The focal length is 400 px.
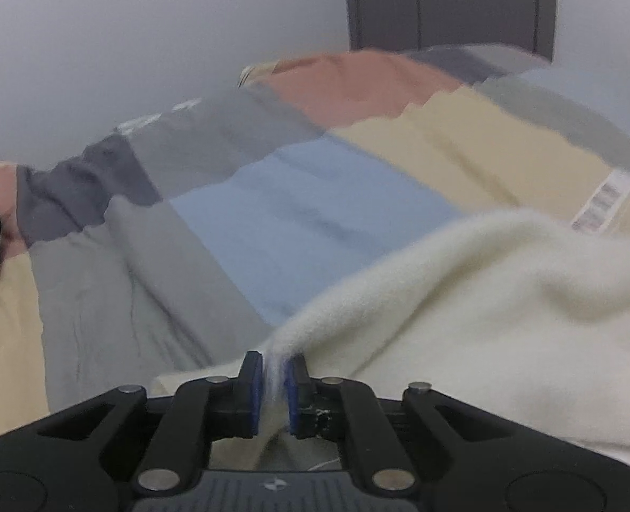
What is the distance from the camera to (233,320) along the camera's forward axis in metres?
0.24

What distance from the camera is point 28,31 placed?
90.8 cm

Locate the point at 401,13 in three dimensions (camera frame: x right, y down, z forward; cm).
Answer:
(37.3, -99.7, 139.5)

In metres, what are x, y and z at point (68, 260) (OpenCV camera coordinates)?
(-0.215, 0.002, 0.302)

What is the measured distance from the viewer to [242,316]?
24.7 centimetres

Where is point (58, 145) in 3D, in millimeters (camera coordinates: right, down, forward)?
(-917, -415, 1186)

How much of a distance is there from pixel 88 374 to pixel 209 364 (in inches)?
3.27

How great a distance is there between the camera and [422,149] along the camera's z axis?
401 mm

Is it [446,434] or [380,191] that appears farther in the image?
[380,191]

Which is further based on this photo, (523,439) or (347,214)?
(347,214)

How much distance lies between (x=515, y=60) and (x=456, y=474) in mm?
861

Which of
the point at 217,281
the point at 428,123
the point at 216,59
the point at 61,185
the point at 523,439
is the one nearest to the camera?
the point at 523,439

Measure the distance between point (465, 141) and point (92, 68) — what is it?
1293 mm

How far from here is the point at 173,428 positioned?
0.240 ft

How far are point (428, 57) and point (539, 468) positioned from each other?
72.2 centimetres

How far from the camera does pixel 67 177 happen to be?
394 mm

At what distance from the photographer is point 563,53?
3.065 feet

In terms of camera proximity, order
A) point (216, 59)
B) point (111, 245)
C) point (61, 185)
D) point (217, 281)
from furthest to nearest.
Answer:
point (216, 59) → point (61, 185) → point (111, 245) → point (217, 281)

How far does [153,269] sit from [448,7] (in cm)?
144.7

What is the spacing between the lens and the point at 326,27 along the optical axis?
160.6cm

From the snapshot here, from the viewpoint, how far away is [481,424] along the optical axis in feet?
0.26

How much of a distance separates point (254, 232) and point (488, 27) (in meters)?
1.29
